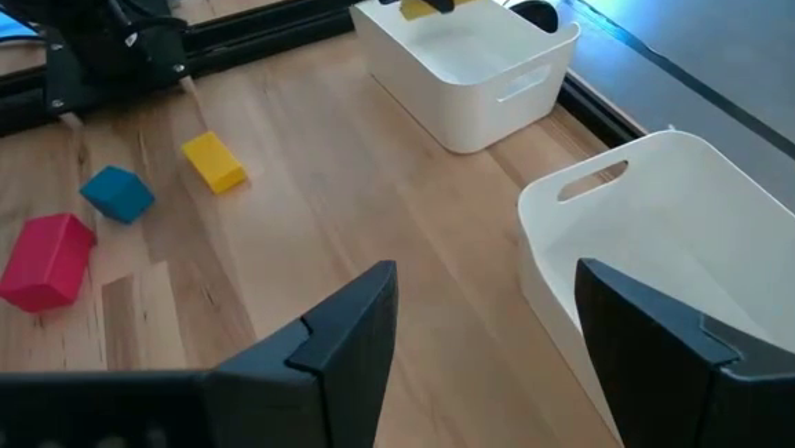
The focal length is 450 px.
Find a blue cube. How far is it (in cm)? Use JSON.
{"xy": [117, 193], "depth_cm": 33.7}
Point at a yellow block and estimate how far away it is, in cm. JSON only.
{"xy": [222, 171], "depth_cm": 36.9}
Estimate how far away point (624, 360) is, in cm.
8.2
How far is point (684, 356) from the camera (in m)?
0.065
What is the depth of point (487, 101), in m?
0.352
